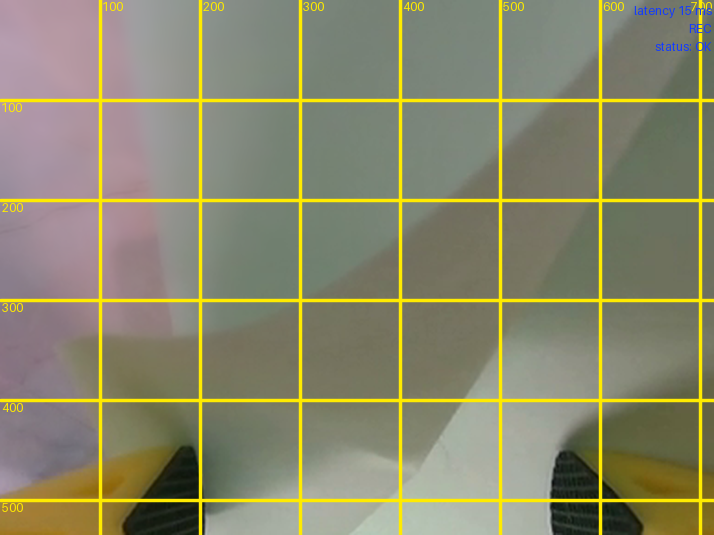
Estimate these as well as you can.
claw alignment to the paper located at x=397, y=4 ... 1 millimetre to the right and 58 millimetres up
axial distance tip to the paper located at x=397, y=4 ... 9 millimetres
